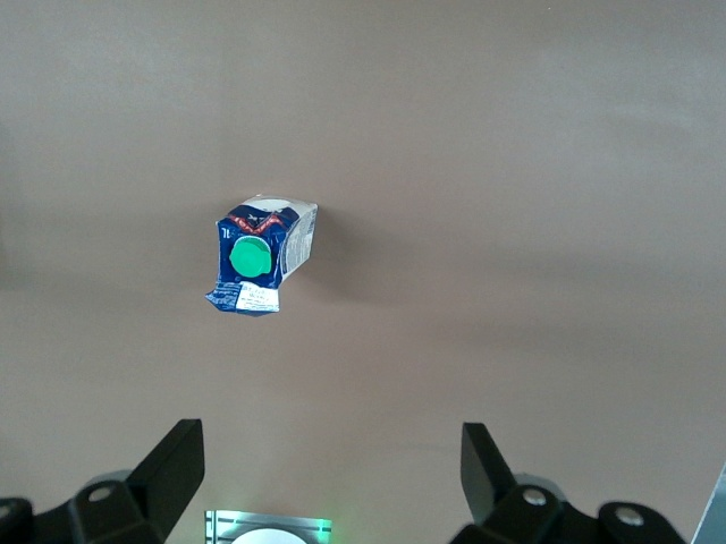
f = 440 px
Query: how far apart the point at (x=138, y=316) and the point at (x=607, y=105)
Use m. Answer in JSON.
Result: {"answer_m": 0.640}
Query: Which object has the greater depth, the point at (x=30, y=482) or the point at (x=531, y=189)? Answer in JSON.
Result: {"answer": "point at (x=30, y=482)"}
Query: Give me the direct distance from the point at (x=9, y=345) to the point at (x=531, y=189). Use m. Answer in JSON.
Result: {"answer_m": 0.719}
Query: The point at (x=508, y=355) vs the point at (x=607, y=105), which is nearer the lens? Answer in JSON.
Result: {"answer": "point at (x=607, y=105)"}
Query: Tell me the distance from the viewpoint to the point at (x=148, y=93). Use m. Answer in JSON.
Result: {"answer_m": 0.501}
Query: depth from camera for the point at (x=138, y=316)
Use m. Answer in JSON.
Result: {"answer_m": 0.582}
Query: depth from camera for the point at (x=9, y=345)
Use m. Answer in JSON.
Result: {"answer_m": 0.594}
